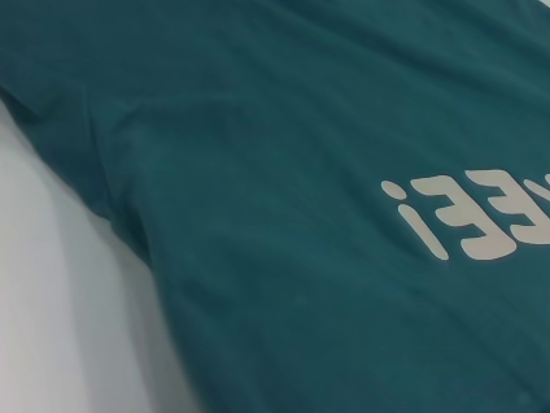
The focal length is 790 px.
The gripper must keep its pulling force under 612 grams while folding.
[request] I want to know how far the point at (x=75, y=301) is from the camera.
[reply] That's 10.0 in.
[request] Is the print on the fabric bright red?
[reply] No, it's a pale grey-white.
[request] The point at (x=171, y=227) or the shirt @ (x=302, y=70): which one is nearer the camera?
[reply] Closer: the point at (x=171, y=227)
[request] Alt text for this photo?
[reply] A garment with printed characters lies on a pale surface.
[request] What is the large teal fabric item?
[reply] It looks like a shirt.
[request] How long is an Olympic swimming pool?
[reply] An Olympic swimming pool is 50 metres long.
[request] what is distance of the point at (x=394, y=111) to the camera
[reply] It's roughly 16.6 in from the lens.
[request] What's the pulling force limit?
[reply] 612 grams
